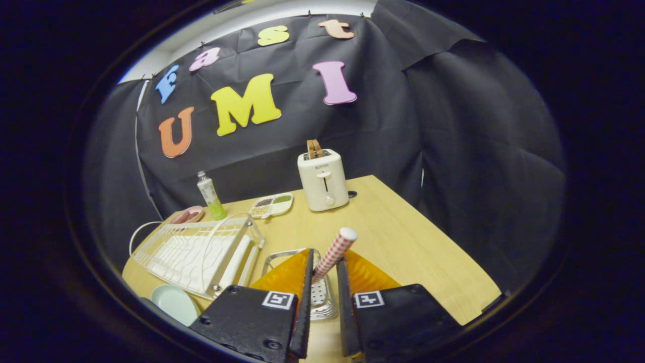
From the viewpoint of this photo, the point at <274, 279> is 0.09 m away.
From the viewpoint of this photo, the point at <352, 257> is 0.12 m away.
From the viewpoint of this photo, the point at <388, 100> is 0.69 m away.
